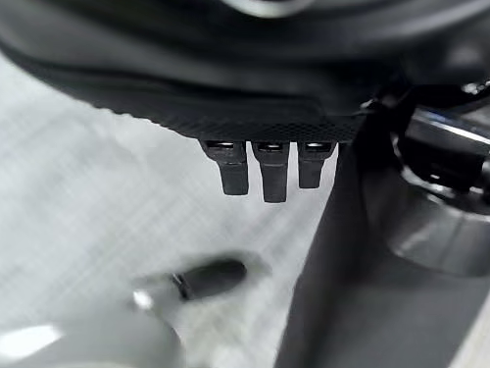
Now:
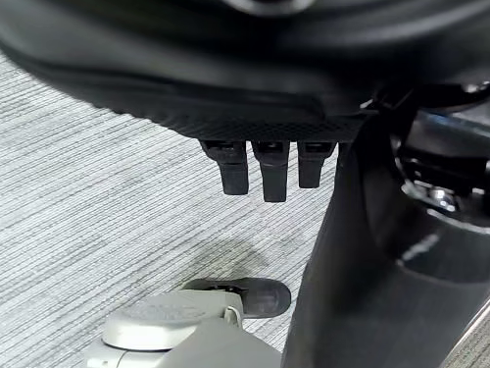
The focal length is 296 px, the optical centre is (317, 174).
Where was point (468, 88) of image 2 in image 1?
on the gripper
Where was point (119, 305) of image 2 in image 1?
[69, 330]
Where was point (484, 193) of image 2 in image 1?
on the gripper
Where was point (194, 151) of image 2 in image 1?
[102, 154]
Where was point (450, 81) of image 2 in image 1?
on the gripper
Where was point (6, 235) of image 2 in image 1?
out of view
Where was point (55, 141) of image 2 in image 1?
out of view
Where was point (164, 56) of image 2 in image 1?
on the gripper
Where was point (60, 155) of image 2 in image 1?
out of view
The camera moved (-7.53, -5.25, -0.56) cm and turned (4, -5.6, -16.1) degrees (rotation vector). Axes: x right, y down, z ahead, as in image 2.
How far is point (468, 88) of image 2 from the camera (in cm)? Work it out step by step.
Same point in image 1: it moves with the camera, so can't triangulate
Depth by eye: about 6.2 cm
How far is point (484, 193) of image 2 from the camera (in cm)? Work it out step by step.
Same point in image 1: it moves with the camera, so can't triangulate
Depth by eye: about 6.5 cm
